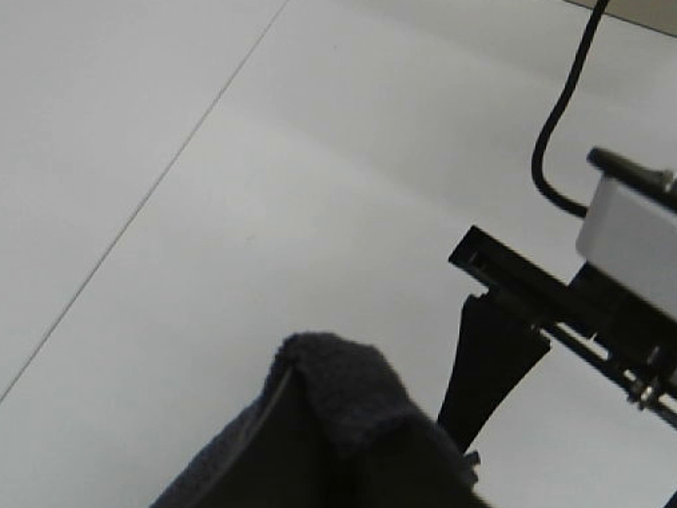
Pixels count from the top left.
Prompt: Measure how much further back the surface at (108, 369) is relative to the surface at (657, 428). Report lengths in centimeters. Round it.
Response: That's about 11 cm.

Prompt: depth of the surface at (351, 193)
Report lengths in centimeters. Round it.
Response: Depth: 63 cm.

Prompt: How far off is the surface at (218, 202) from whoever took this picture (centimeters)? Round it.
Response: Somewhere near 66 cm.

Prompt: From the surface at (28, 330), how far is the surface at (596, 403) (centimeters)? Round it.
Response: About 52 cm.

Prompt: Report the depth value at the surface at (28, 330). Report lengths in centimeters. Round it.
Response: 65 cm from the camera.

Prompt: Of the surface at (596, 403) and the surface at (43, 126), is the latter farther from the camera?
Response: yes

